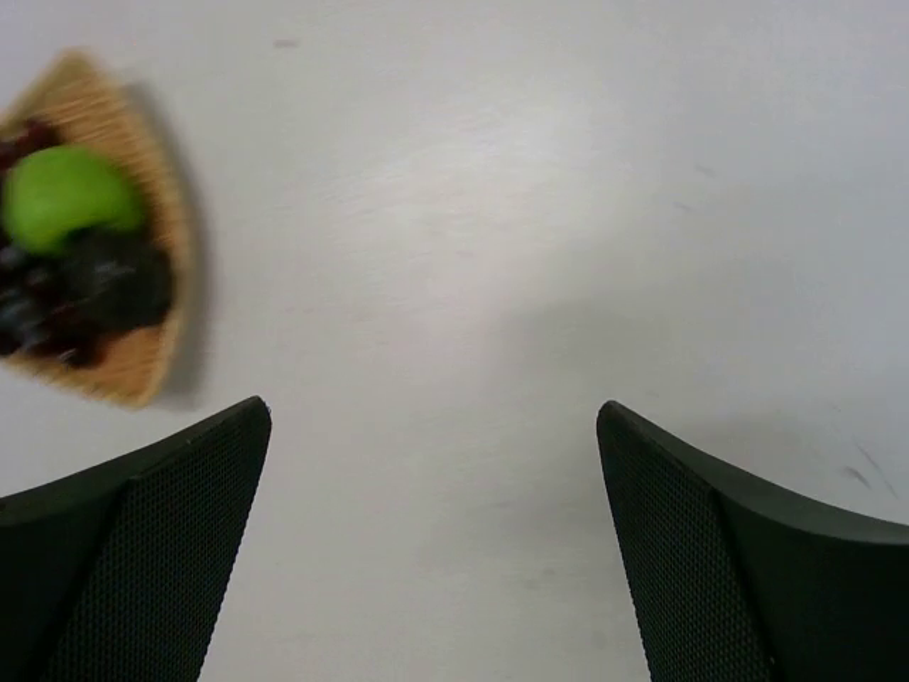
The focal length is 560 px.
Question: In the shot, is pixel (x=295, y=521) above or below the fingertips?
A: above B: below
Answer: B: below

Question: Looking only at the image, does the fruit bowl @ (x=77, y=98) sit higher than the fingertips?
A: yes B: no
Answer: A: yes

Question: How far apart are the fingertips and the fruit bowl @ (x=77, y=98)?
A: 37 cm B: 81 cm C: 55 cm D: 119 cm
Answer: A: 37 cm

